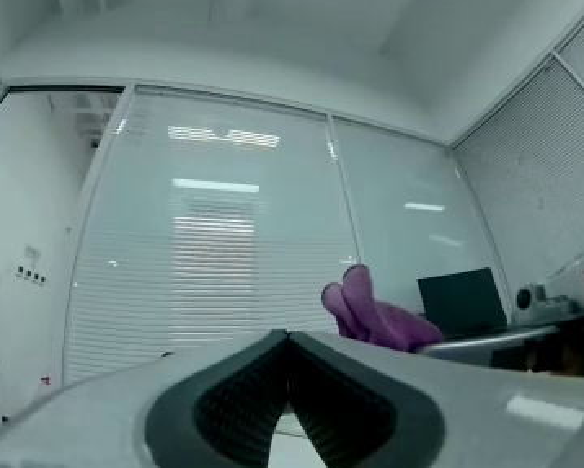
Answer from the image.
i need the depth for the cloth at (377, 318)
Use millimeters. 155 mm
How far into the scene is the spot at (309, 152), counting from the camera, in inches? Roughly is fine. 54 in
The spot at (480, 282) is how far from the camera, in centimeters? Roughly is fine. 119 cm
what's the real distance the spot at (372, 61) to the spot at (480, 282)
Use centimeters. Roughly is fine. 233 cm
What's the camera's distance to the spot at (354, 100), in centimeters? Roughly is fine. 173 cm
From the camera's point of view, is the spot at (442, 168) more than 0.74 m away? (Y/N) Y
